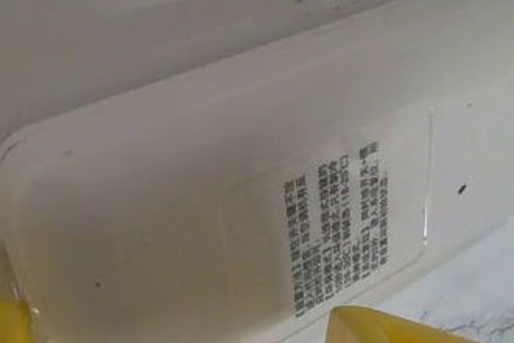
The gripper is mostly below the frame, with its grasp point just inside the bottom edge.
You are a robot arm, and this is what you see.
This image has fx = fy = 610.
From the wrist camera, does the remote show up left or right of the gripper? right
